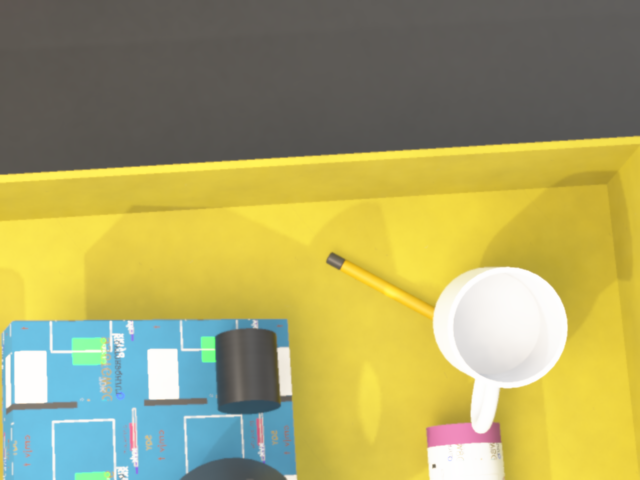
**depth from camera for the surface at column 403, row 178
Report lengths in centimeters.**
99.1 centimetres or so.

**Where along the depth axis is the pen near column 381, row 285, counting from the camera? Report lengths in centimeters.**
I'd estimate 102.3 centimetres.

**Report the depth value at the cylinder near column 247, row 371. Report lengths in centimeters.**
About 90.7 centimetres.

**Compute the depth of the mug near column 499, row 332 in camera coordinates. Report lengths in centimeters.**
Roughly 98.3 centimetres from the viewpoint.

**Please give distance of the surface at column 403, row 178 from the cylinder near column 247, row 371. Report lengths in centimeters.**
About 19.6 centimetres.

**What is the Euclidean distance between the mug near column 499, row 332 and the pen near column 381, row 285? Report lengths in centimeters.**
Close to 10.1 centimetres.

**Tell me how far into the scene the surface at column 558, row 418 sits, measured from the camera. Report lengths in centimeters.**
The surface at column 558, row 418 sits about 101.2 centimetres away.

